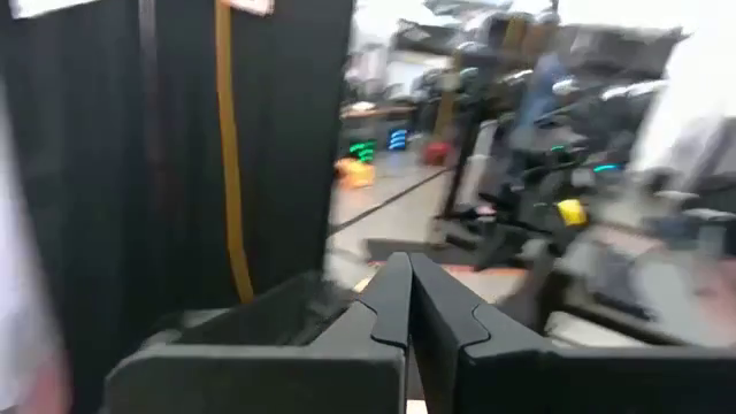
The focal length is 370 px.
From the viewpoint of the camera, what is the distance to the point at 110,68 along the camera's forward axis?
3.797 feet

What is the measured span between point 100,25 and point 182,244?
99.8 cm

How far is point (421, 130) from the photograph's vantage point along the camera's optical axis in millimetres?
5144

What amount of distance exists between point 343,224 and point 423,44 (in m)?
2.92

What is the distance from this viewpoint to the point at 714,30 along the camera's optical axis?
3.51 meters

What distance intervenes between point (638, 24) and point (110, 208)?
479.1 centimetres

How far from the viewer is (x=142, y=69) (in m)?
1.33

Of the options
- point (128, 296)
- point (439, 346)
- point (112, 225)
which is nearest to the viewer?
point (439, 346)

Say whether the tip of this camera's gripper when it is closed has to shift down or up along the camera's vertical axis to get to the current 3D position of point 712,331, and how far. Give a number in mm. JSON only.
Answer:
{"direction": "down", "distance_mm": 275}

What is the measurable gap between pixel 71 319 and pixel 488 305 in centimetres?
141.1

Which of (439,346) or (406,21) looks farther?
(406,21)

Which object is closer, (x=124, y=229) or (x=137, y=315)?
(x=124, y=229)

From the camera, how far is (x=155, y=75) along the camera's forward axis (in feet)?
4.79

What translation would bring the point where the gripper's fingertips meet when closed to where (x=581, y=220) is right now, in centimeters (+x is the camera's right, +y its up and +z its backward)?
(26.6, 0.6, -37.6)

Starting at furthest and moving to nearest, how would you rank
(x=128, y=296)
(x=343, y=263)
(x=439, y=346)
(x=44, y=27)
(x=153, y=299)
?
(x=343, y=263)
(x=153, y=299)
(x=128, y=296)
(x=44, y=27)
(x=439, y=346)

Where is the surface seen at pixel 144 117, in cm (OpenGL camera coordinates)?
(-84.5, 34.5, -137.7)

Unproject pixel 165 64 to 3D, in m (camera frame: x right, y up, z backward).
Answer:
(-0.811, 0.572, -1.453)

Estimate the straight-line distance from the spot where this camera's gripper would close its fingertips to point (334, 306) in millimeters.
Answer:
778

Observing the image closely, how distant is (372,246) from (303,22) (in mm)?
1744

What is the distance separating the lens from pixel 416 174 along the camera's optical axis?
499.0cm

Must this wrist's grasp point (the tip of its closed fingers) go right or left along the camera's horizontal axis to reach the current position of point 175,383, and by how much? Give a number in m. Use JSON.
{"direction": "left", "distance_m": 0.029}

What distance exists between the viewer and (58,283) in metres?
1.04

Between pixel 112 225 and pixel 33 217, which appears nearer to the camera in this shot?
pixel 33 217

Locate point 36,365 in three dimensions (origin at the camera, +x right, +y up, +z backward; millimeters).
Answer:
(-977, -452, -1077)

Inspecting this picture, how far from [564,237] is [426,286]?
47.2 centimetres

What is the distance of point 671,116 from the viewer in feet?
12.29

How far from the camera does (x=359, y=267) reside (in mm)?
2658
